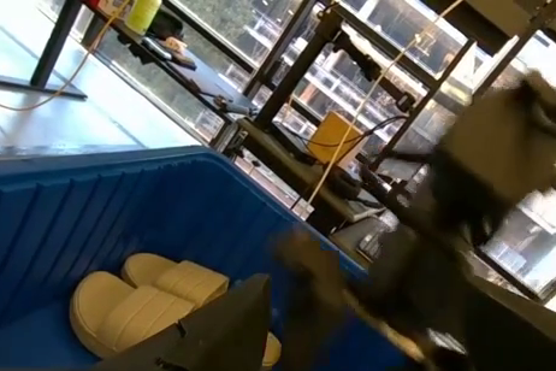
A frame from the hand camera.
sideways move needed to align with the bin at <46, 218>? Tell me briefly. For the bin at <46, 218>: 24.3 cm left.
How far does the TCP still need to travel forward to reach the level of the bin at <46, 218>? Tell me briefly. It's 20.7 cm.
